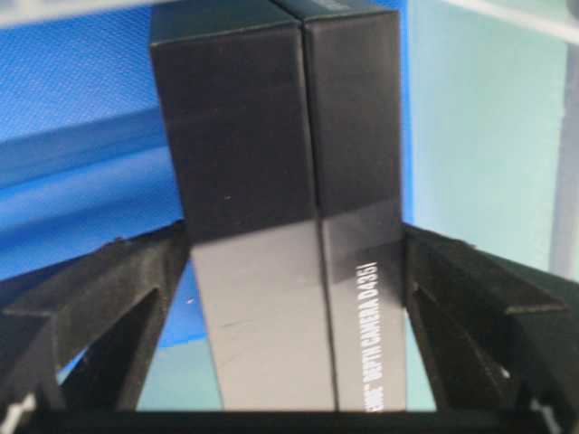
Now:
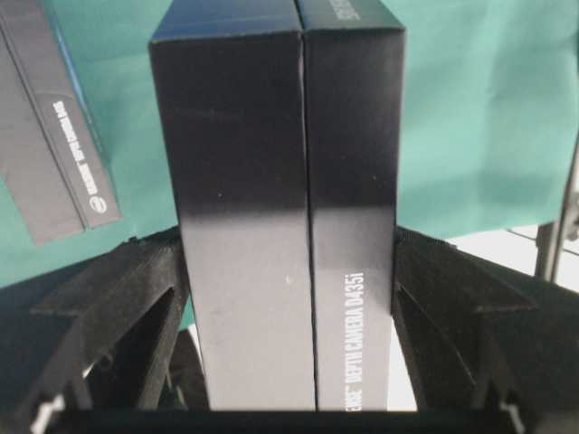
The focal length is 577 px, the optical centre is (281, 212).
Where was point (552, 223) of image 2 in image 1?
out of view
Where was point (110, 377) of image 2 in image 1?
on the gripper
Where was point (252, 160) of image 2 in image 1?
moved
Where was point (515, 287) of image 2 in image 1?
on the gripper
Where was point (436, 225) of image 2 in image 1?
out of view
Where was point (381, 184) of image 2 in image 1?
moved
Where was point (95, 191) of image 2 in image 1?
out of view
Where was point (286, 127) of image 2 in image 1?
moved
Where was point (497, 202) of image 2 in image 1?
out of view
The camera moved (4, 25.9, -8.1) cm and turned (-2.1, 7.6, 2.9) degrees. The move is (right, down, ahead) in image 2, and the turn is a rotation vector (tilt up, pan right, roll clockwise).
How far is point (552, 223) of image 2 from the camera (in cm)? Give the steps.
Same point in image 1: out of view, so can't triangulate
Depth by eye ≈ 60.4 cm
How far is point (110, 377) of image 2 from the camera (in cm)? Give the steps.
Same point in image 1: it moves with the camera, so can't triangulate
Depth by eye ≈ 12.5 cm
